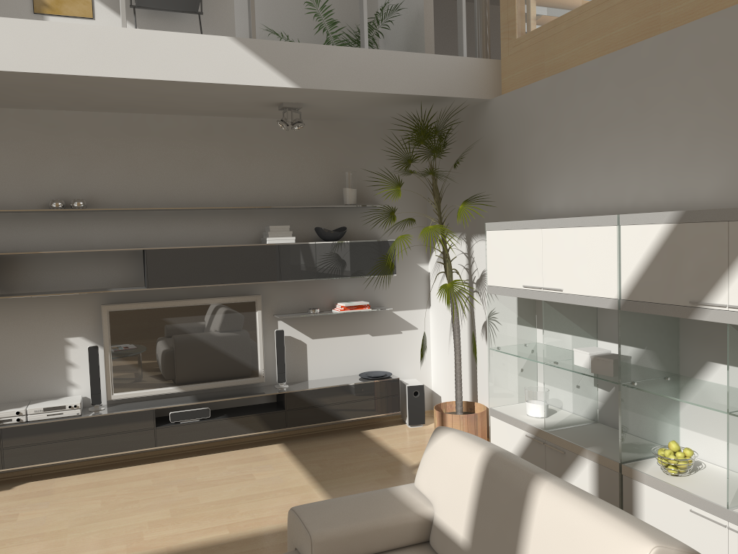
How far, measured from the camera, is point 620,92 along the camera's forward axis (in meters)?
3.63

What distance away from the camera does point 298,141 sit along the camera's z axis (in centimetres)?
543

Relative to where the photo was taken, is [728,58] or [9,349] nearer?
[728,58]

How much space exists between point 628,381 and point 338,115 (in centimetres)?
320

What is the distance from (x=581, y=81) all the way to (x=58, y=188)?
3759 mm

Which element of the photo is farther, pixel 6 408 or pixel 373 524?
pixel 6 408

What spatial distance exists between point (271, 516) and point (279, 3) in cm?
491

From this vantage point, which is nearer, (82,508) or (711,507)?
(711,507)

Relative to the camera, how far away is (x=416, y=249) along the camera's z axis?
5900mm

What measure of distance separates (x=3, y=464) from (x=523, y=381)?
3.66 metres

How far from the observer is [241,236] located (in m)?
5.29

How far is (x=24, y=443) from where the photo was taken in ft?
14.7

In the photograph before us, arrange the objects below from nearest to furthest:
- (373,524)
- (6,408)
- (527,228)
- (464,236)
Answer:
(373,524), (527,228), (6,408), (464,236)

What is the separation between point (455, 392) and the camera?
561 centimetres

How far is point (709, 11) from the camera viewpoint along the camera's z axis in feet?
10.5

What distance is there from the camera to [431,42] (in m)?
5.92

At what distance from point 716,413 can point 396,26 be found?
480 cm

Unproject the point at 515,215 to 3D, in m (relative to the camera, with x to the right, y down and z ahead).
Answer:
(1.06, -0.45, 4.64)

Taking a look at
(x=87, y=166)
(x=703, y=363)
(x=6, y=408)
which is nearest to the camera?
(x=703, y=363)

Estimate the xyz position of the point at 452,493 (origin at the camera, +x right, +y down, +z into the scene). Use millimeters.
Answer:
(328, 846, 2496)

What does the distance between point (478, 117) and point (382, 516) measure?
3.41 metres

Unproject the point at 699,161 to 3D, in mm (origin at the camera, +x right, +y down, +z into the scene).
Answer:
(1643, -575, 3177)

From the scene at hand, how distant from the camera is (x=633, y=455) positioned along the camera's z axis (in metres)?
3.26
